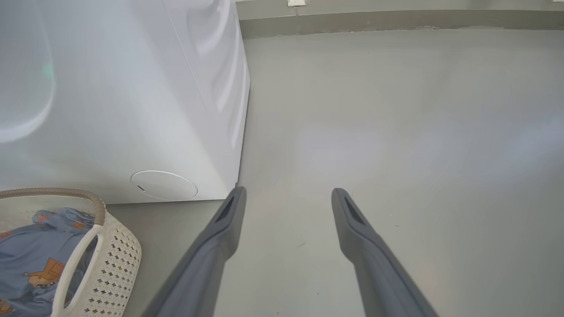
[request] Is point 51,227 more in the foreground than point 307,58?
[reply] Yes
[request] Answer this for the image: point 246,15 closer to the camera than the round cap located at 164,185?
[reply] No
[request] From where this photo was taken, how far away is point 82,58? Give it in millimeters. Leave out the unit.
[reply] 190
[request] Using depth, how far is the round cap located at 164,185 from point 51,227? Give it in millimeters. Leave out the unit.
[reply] 195
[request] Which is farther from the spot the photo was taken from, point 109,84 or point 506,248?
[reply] point 506,248
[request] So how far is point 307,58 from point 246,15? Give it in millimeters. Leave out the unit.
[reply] 293
